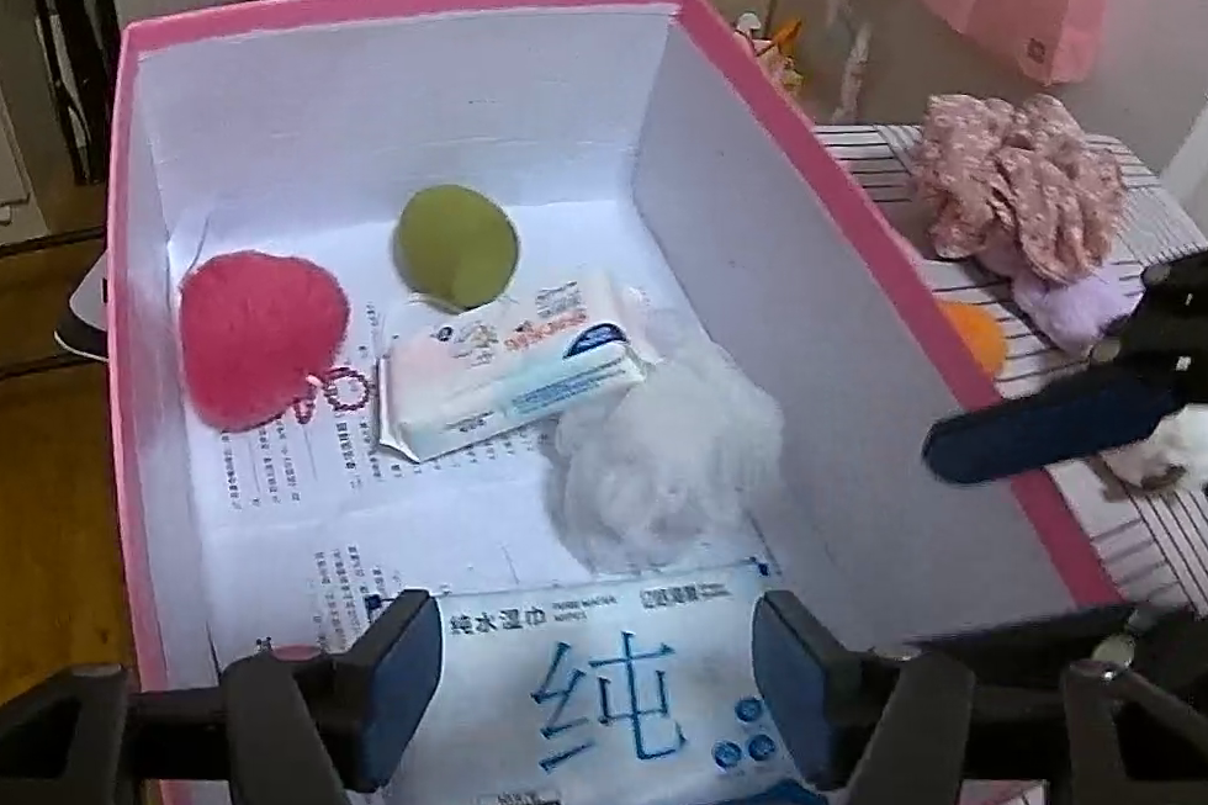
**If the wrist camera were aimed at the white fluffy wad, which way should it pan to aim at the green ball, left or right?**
left

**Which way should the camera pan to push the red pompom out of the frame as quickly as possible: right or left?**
right

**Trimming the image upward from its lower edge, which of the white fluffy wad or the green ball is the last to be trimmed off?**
the green ball

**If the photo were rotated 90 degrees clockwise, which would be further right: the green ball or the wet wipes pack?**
the green ball

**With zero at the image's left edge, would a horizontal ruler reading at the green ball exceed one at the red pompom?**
yes

